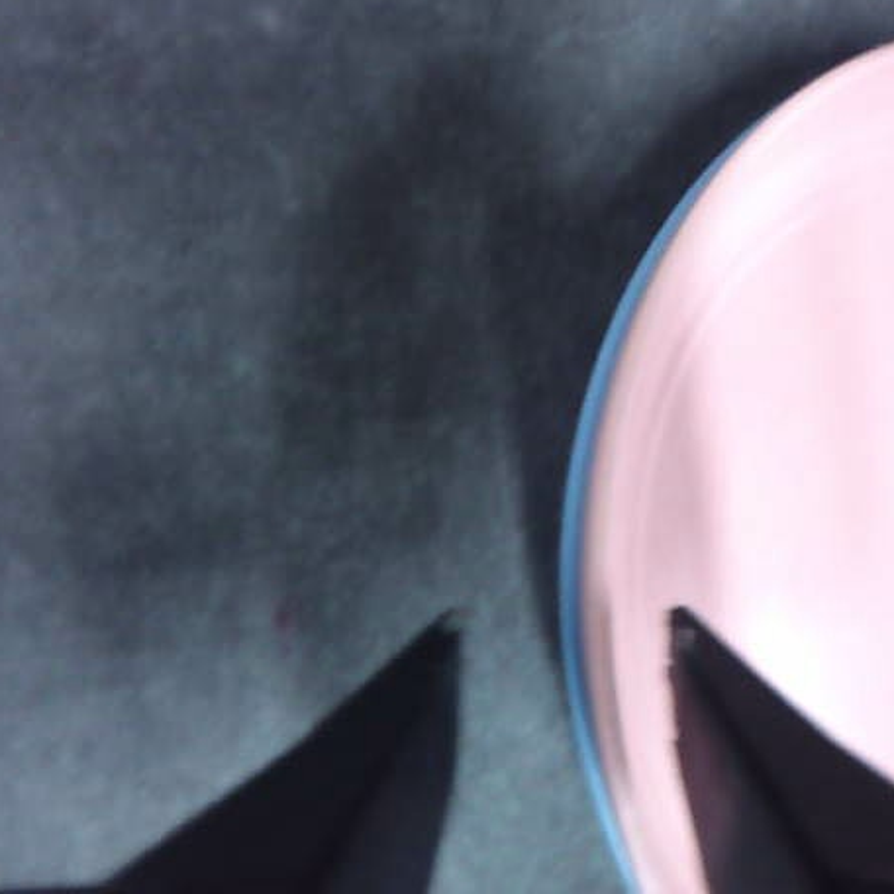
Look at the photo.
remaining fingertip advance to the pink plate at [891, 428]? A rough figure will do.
Estimated 7 cm.
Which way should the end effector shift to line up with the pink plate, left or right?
Going by the photo, right.
